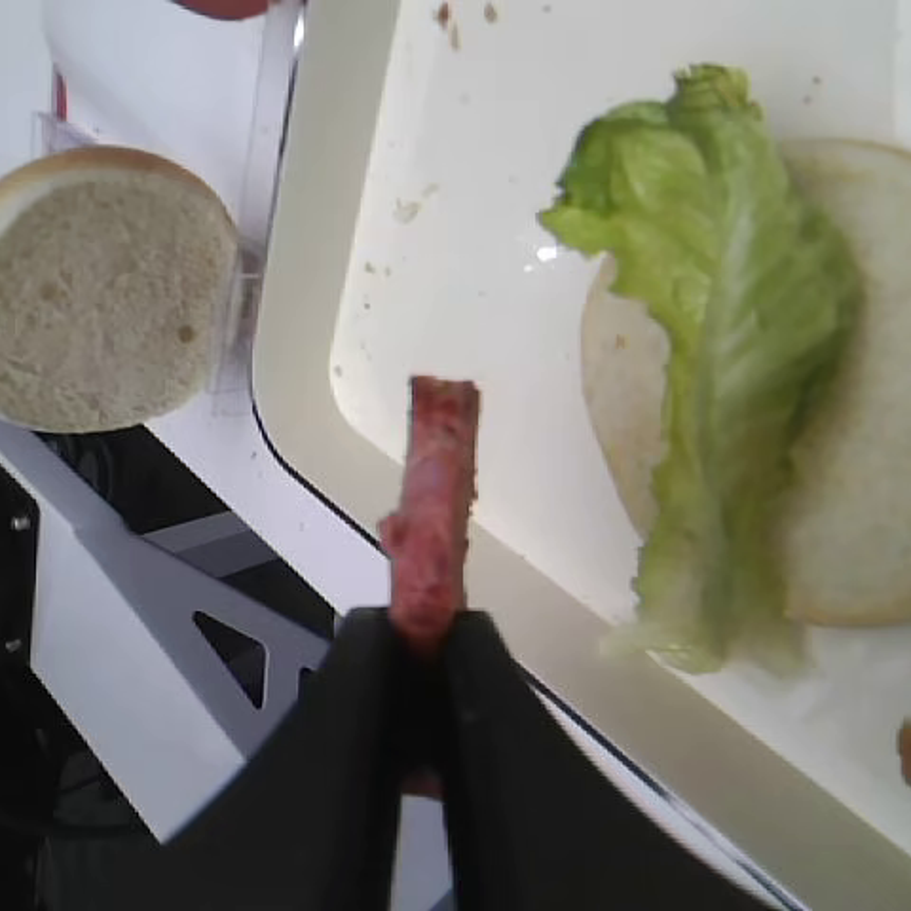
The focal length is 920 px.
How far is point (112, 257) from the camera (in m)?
0.27
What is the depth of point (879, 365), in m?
0.17
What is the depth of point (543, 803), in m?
0.07
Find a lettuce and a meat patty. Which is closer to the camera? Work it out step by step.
Lettuce: at (729, 323), depth ≈ 15.4 cm
Meat patty: at (433, 496), depth ≈ 11.8 cm
Compare the depths: 11.8 < 15.4
Answer: meat patty
